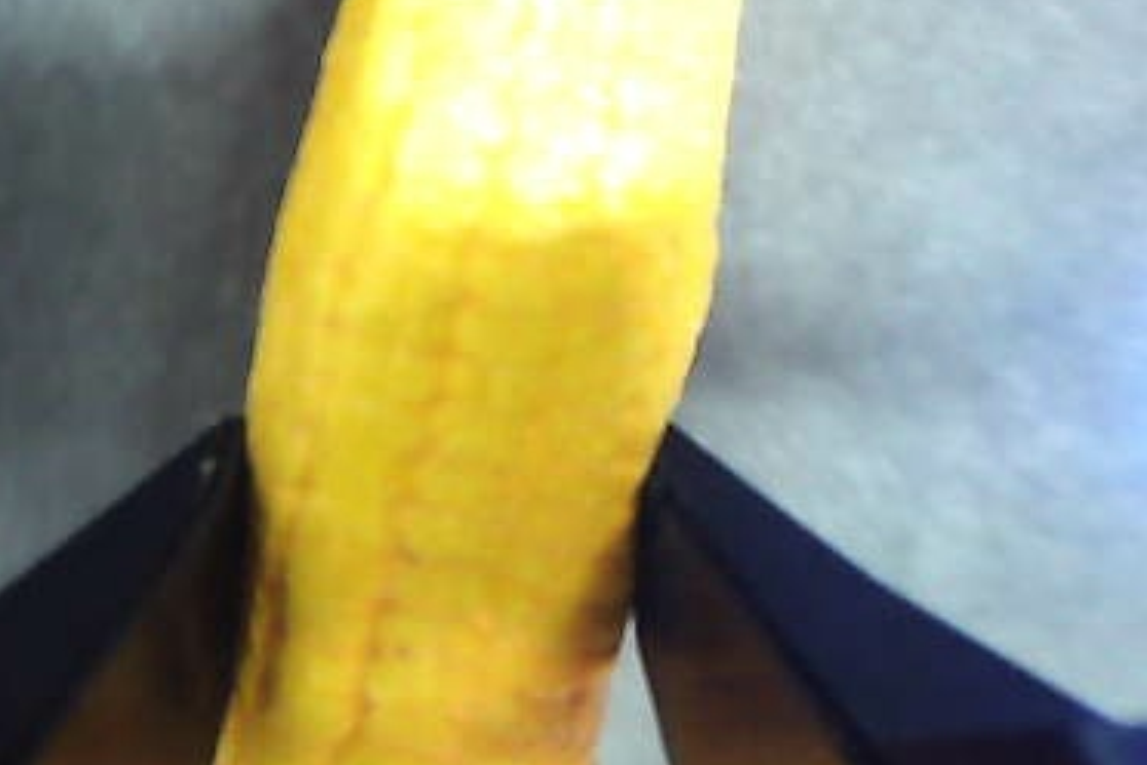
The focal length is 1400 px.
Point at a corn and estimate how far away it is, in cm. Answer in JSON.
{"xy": [491, 257], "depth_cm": 10.0}
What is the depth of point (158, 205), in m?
0.152
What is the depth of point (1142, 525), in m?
0.151
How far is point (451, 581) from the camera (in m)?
0.104
